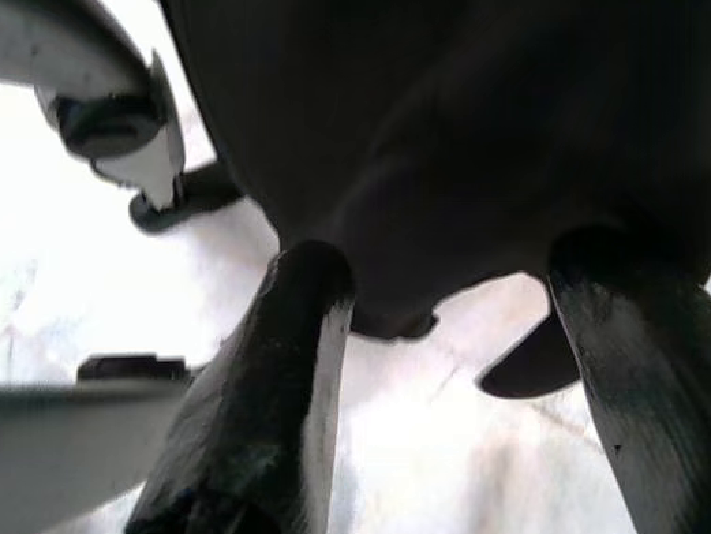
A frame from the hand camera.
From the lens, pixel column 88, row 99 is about 40.8 cm away.
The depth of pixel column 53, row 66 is 35.8 cm.
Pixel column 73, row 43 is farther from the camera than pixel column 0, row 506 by 10.7 cm.
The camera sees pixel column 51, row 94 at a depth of 39.9 cm.
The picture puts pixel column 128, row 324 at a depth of 76.6 cm.
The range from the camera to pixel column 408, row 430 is 75.8 cm.
